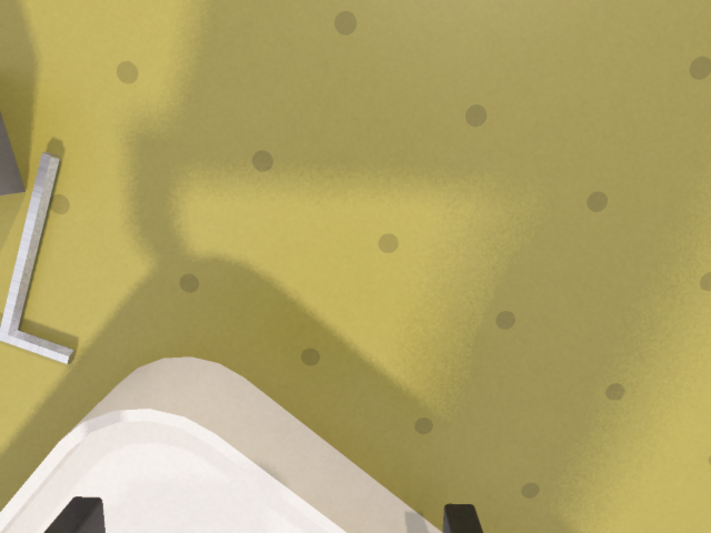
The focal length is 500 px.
To touch the hex key, the robot must shift its gripper 7.6 cm left, 6.4 cm up and 2.8 cm forward.
The left/right gap between the gripper fingers and the surface at x=683, y=294 measures 12.2 cm right.
Comparing distances from the fingertips to the surface at x=483, y=50 and to the surface at x=276, y=278, the shorter one belongs to the surface at x=276, y=278.
The approach depth from the fingertips to the surface at x=683, y=294 is about 3.0 cm.
